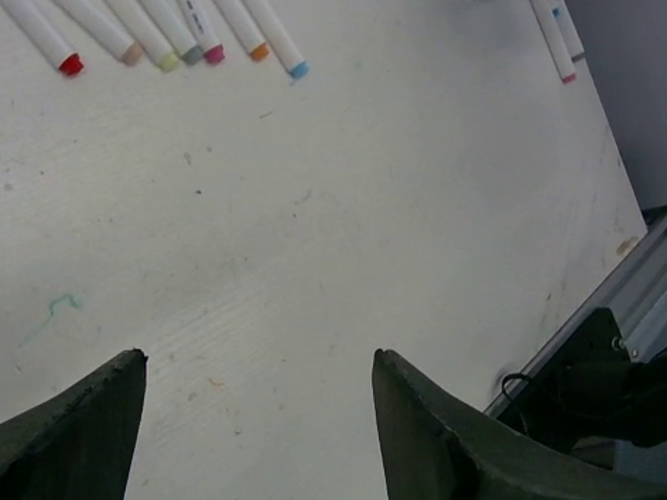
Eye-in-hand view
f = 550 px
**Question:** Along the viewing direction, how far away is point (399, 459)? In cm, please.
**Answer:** about 11.7 centimetres

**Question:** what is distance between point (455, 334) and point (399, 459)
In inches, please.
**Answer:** about 12.8 inches

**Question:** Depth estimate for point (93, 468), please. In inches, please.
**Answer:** about 3.9 inches

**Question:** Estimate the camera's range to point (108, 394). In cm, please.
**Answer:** about 10.8 centimetres

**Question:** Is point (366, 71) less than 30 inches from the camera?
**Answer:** yep

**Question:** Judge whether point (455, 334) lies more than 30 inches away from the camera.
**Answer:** nope

